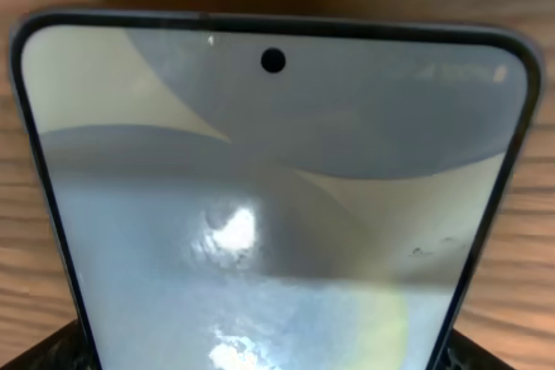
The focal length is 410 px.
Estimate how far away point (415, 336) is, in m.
0.080
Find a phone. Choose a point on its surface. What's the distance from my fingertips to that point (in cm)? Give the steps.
Where the fingertips would meet: at (268, 346), depth ≈ 9.5 cm
Phone: at (275, 154), depth ≈ 6.1 cm
Ahead = object depth − fingertip depth = 6.1 − 9.5 = -3.4 cm
Right of the fingertips ≈ 0.1 cm
Down from the fingertips ≈ -4.1 cm
Distance = √(ahead² + right² + down²) = √((-3.4)² + 0.1² + (-4.1)²) = 5.3 cm
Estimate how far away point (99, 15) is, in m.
0.054
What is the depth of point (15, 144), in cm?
9.9
